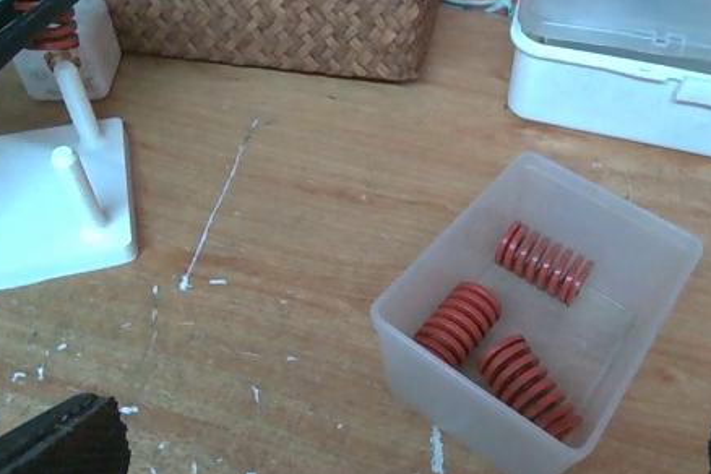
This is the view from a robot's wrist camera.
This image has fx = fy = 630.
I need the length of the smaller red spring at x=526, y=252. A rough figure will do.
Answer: approximately 52 millimetres
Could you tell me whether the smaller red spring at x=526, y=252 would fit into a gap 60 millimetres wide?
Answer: yep
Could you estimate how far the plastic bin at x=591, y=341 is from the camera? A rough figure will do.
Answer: approximately 358 millimetres
